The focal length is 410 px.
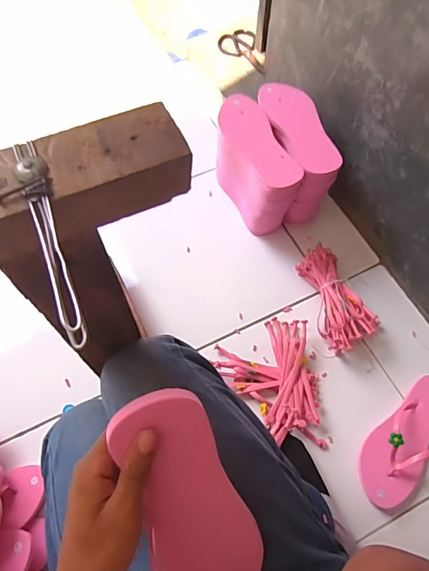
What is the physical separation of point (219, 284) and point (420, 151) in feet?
1.405

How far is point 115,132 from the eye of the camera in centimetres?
26.5

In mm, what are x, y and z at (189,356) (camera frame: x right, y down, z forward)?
(-28, 79, 451)

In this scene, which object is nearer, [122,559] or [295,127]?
[122,559]

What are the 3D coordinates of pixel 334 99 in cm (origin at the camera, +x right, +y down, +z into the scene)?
(23.5, -36.7, 80.1)

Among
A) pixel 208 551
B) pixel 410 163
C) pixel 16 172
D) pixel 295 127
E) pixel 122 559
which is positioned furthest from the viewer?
pixel 295 127

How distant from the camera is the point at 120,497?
0.283m

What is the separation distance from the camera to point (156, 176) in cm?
26.3

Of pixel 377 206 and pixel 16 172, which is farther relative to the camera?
pixel 377 206

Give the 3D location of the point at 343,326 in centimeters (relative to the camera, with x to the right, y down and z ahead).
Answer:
(23.2, 7.4, 73.5)

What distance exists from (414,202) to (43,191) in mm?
662

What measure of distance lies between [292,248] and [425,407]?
390 millimetres

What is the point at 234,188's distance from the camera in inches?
34.15

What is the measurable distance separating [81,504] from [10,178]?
0.223m

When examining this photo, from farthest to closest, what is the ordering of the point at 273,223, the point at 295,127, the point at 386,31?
1. the point at 273,223
2. the point at 295,127
3. the point at 386,31

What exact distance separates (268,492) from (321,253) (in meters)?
0.495

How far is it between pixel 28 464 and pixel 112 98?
978mm

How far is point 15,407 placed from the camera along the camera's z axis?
32.34 inches

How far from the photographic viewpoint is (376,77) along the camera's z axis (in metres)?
0.679

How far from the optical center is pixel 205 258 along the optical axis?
86.8 centimetres

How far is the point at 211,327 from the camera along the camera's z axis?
792 mm

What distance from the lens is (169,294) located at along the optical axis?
815 millimetres

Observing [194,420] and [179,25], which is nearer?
[194,420]
